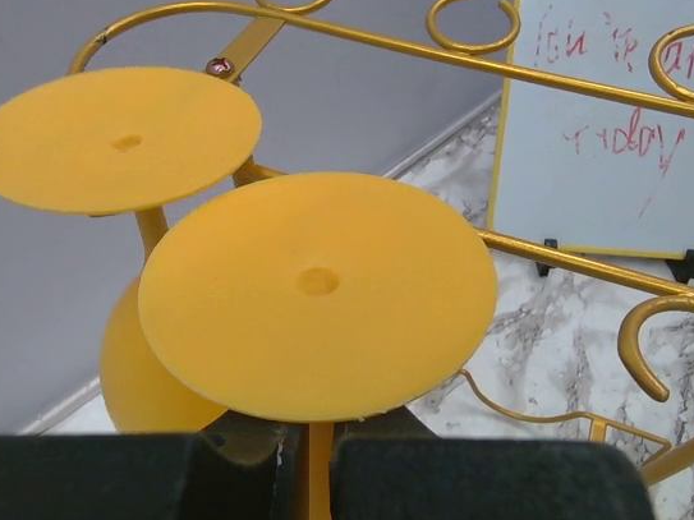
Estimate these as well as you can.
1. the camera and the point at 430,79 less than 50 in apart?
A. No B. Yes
B
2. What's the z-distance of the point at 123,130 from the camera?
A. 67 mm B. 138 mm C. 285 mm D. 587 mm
B
